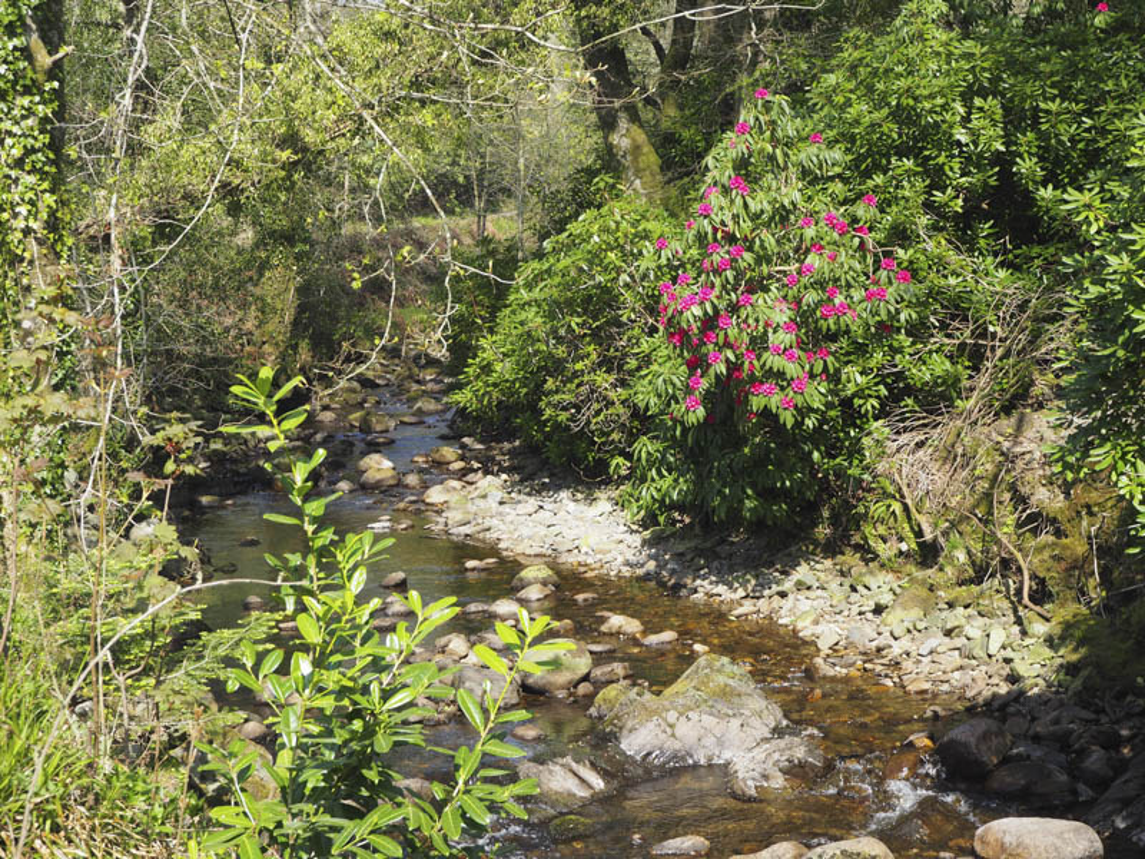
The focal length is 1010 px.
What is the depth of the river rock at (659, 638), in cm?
895.3
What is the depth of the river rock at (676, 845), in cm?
570.7
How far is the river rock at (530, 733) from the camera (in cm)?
732.8
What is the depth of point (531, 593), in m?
10.34
